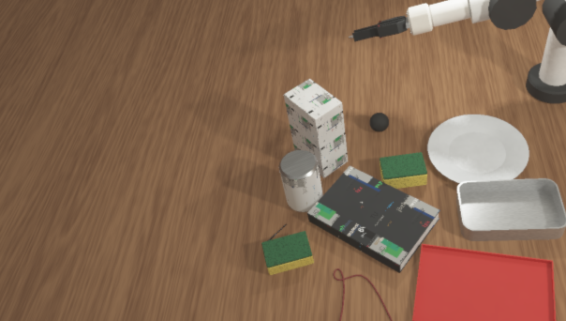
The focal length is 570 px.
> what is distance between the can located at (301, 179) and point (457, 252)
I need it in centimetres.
31.4
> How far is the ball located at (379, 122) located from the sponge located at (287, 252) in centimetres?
36.5
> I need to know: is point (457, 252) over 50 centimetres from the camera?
Yes.
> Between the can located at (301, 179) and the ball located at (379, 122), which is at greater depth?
ball
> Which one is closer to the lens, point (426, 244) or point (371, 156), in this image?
point (426, 244)
